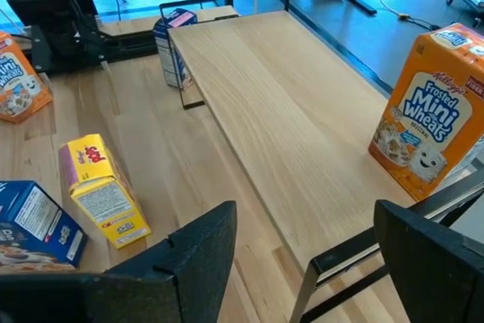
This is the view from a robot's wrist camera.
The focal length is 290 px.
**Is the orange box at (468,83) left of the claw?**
No

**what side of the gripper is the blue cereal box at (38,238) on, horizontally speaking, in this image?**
Left

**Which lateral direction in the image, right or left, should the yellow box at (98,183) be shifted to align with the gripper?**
Right

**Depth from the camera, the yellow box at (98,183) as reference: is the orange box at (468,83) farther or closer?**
Closer

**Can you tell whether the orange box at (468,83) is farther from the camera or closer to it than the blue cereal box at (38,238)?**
Closer

